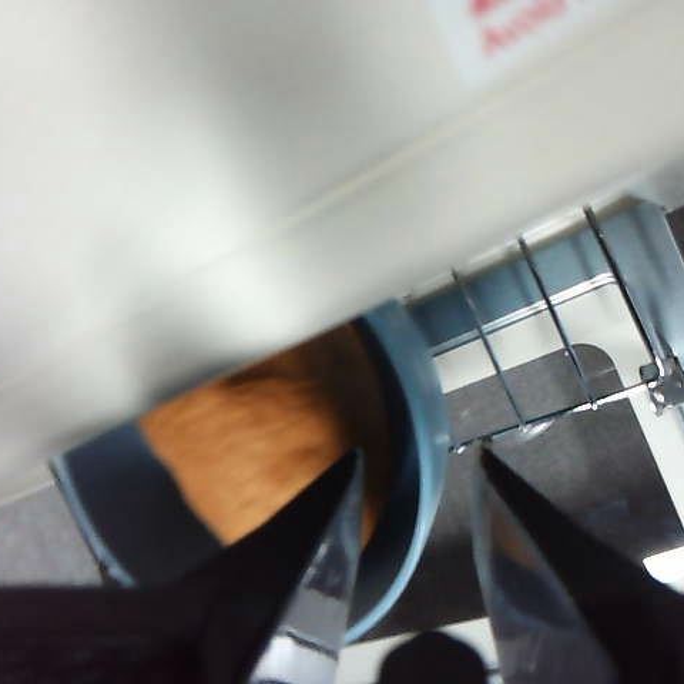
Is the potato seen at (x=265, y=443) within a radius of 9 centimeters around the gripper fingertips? Yep
